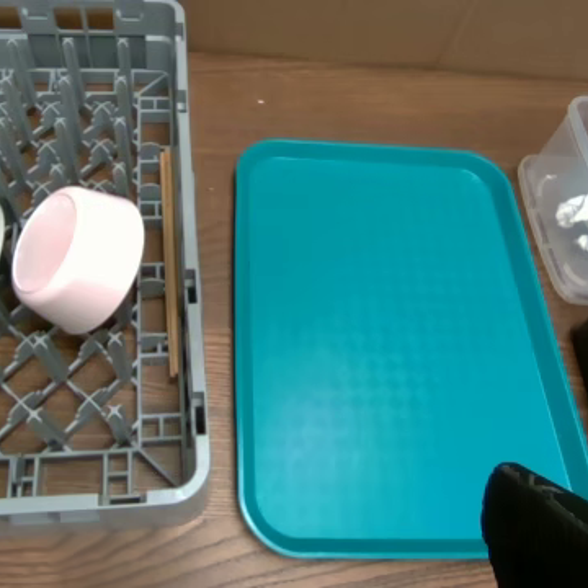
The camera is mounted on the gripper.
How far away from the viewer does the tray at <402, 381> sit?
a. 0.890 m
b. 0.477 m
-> b.
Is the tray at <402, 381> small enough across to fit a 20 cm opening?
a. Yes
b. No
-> b.
